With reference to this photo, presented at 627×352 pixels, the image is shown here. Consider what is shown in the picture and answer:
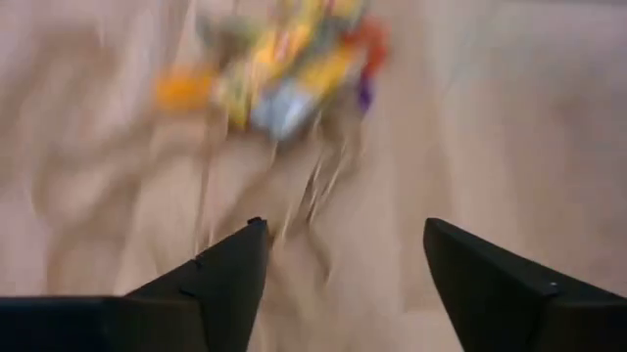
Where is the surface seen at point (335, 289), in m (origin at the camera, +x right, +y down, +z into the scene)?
(0.013, 0.072, 0.203)

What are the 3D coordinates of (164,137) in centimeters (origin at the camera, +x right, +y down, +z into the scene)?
(-11.4, -3.0, 23.9)

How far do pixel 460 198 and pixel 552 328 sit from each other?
192mm

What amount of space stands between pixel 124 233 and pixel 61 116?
4.38 inches

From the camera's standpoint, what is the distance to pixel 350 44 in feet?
0.940

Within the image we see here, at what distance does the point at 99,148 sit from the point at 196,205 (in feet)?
0.287

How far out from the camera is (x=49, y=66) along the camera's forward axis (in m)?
0.257

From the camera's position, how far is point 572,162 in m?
0.255

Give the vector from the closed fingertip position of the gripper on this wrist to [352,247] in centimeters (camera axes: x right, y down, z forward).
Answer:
(1.4, 2.9, 10.6)

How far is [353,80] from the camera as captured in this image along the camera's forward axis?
10.35 inches

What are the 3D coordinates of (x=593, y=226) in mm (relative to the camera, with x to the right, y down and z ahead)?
(206, 37, 233)

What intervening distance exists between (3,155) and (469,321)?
302mm

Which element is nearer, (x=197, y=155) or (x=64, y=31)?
(x=197, y=155)

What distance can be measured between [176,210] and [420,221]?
0.170m

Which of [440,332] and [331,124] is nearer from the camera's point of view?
[440,332]

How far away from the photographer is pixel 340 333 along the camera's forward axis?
19.3 cm

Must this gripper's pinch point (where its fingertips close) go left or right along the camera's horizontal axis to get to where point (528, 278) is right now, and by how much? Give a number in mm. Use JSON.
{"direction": "right", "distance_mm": 33}

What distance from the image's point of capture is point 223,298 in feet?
0.222

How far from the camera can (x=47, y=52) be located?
0.263 metres

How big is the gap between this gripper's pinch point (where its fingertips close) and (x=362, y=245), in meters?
0.113

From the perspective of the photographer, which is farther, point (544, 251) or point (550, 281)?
point (544, 251)

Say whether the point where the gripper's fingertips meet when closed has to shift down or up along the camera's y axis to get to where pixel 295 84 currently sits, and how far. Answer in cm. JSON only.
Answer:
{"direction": "up", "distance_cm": 8.5}

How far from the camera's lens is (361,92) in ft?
0.883

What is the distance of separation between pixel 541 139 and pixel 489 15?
0.477 ft

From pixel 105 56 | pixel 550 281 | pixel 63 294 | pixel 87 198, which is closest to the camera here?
pixel 550 281

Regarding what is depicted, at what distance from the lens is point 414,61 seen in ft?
0.944

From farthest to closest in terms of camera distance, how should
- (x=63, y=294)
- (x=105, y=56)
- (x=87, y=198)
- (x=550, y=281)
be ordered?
1. (x=105, y=56)
2. (x=87, y=198)
3. (x=63, y=294)
4. (x=550, y=281)
